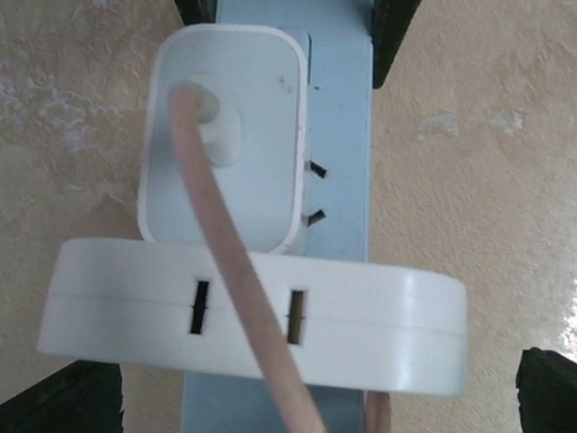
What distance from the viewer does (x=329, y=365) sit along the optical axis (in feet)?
0.202

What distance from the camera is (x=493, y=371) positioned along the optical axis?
14.1 cm

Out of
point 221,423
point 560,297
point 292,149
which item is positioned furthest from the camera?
point 560,297

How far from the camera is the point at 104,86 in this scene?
0.524 feet

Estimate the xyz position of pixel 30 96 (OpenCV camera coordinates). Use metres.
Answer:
(-0.084, -0.039, 0.160)

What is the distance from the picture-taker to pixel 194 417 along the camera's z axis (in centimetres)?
11.5

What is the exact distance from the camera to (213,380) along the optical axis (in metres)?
0.115

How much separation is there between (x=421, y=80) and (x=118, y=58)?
100mm

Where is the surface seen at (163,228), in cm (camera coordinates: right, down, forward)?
(-2.1, 0.2, 8.3)

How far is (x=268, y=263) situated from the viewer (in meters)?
0.064

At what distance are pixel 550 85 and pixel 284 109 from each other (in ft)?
0.378

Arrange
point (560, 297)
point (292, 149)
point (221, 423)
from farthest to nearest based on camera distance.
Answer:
point (560, 297), point (221, 423), point (292, 149)

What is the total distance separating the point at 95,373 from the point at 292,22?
9.8 centimetres

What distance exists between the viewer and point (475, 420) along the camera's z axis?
0.139 metres

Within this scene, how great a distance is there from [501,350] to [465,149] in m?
0.063

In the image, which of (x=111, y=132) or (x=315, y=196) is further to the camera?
(x=111, y=132)

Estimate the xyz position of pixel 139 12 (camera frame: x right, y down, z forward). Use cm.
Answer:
(-5.0, -6.8, 16.3)

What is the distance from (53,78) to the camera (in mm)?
161

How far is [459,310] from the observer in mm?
68

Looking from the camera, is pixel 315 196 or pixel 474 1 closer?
pixel 315 196

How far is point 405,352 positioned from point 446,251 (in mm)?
91
